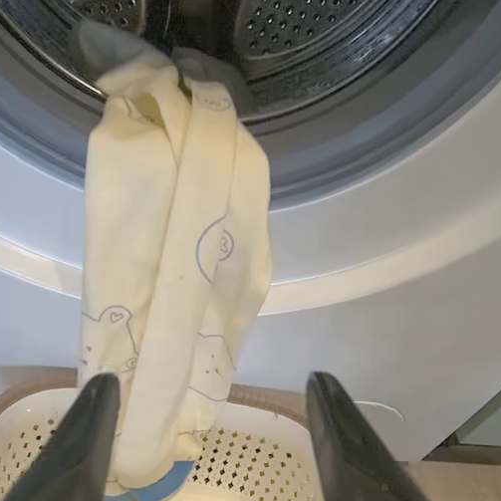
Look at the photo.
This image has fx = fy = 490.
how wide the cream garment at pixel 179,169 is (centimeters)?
The cream garment at pixel 179,169: about 11.3 centimeters.

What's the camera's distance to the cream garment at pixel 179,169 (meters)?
0.267 meters.

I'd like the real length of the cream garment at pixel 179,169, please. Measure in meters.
Best guess, 0.297 meters.

